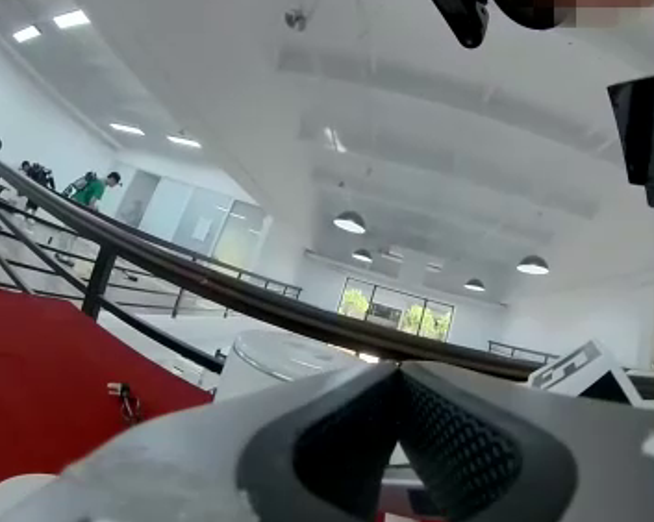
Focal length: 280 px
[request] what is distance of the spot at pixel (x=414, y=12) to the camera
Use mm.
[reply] Maybe 1880 millimeters.
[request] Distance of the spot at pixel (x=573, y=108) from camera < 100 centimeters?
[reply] no
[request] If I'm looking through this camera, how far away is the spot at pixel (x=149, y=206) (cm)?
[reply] About 634.6 centimeters from the camera.
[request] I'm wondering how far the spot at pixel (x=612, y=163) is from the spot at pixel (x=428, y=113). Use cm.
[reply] Estimated: 278.3 centimeters.
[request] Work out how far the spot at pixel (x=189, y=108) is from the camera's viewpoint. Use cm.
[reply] 270.8 centimeters from the camera.
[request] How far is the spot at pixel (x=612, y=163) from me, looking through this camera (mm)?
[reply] Estimated at 2418 millimeters.
